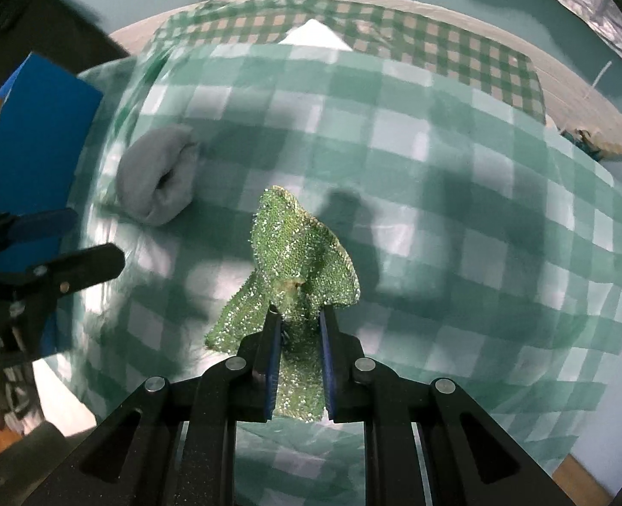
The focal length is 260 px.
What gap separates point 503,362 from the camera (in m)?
0.134

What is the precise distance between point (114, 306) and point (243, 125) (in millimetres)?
176

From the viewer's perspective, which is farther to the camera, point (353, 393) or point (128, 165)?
point (128, 165)

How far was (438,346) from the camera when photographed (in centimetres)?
14.2

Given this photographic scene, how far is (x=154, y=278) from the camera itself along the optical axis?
166 millimetres

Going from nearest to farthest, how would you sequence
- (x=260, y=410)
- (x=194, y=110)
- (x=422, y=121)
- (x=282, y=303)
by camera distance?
(x=260, y=410), (x=282, y=303), (x=422, y=121), (x=194, y=110)

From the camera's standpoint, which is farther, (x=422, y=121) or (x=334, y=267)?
(x=422, y=121)

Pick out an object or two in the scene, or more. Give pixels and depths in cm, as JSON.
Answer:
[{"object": "green-and-white checked bedspread", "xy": [462, 175], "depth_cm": 14.1}, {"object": "sparkly green scrubby cloth", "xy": [299, 248], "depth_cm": 11.6}]

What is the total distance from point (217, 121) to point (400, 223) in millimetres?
140

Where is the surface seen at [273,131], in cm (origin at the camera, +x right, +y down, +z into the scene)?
(-2.4, -7.8, 15.7)

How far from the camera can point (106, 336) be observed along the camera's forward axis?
0.567 feet

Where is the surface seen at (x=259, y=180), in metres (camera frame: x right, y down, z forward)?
(-0.032, -0.045, 0.158)

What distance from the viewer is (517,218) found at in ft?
0.442

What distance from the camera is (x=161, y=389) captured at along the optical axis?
2.37 inches

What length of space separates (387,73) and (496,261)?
0.144 metres

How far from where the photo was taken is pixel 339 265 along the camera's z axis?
0.120 meters

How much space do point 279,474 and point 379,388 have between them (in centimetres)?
16.7

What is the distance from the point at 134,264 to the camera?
16.9 cm
